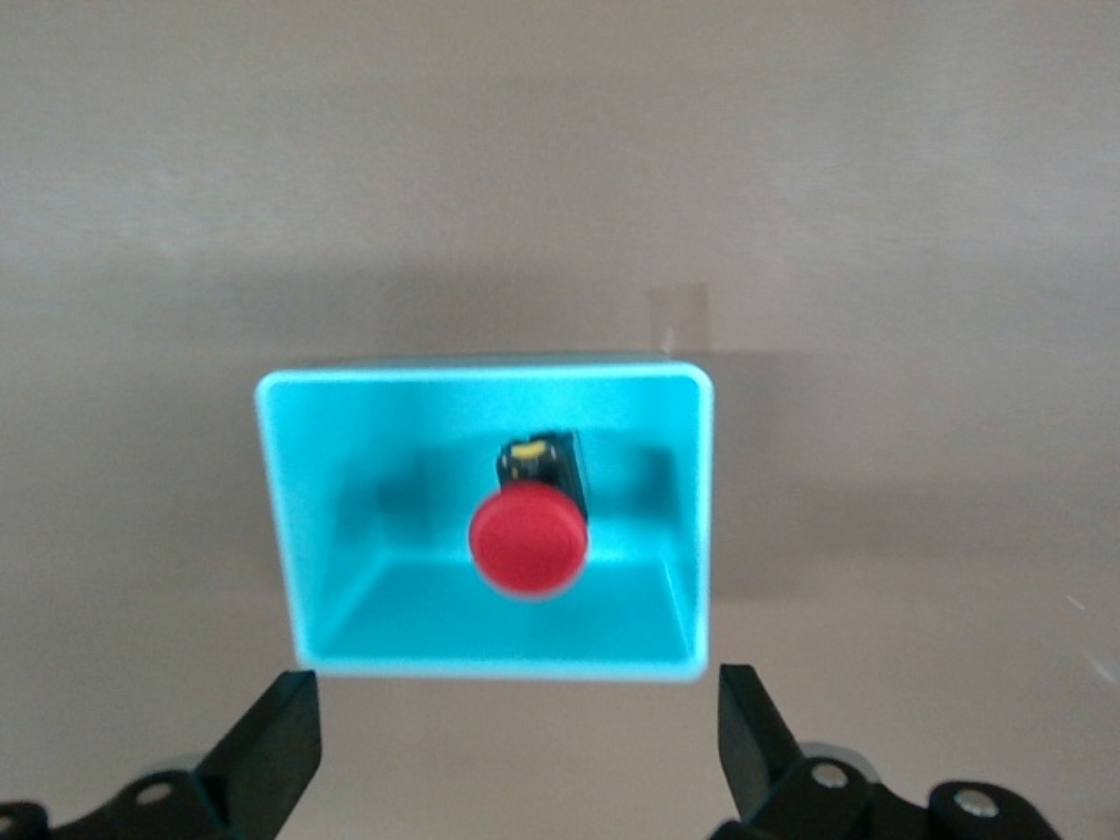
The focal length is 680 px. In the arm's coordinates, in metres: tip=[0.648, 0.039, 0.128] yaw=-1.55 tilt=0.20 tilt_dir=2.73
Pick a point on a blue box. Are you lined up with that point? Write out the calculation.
Blue box: at (378, 454)
Going straight down, the gripper lands at: (546, 578)
Error right in the picture ≈ -0.081 m
Error up in the picture ≈ 0.017 m
Picture right, in the arm's axes = (cos(yaw), sin(yaw)) = (cos(-1.55), sin(-1.55)) = (0.021, -1.000)
Picture up, in the arm's axes = (-sin(yaw), cos(yaw)) = (1.000, 0.021)
Move = error right * picture right + error up * picture up = -0.081 * (0.021, -1.000) + 0.017 * (1.000, 0.021) = (0.015, 0.081) m
Target = tip + move = (0.648, 0.039) + (0.015, 0.081) = (0.663, 0.120) m
Length of the move = sqrt(0.015^2 + 0.081^2) = 0.082 m
Lined up (within 0.02 m)? 0.082 >= 0.02, so no
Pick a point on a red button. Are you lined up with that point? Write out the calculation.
Red button: at (527, 529)
Going straight down, the gripper lands at: (546, 578)
Error right in the picture ≈ -0.006 m
Error up in the picture ≈ 0.017 m
Picture right, in the arm's axes = (cos(yaw), sin(yaw)) = (cos(-1.55), sin(-1.55)) = (0.021, -1.000)
Picture up, in the arm's axes = (-sin(yaw), cos(yaw)) = (1.000, 0.021)
Move = error right * picture right + error up * picture up = -0.006 * (0.021, -1.000) + 0.017 * (1.000, 0.021) = (0.017, 0.006) m
Target = tip + move = (0.648, 0.039) + (0.017, 0.006) = (0.665, 0.045) m
Length of the move = sqrt(0.017^2 + 0.006^2) = 0.018 m
Lined up (within 0.02 m)? 0.018 < 0.02, so yes
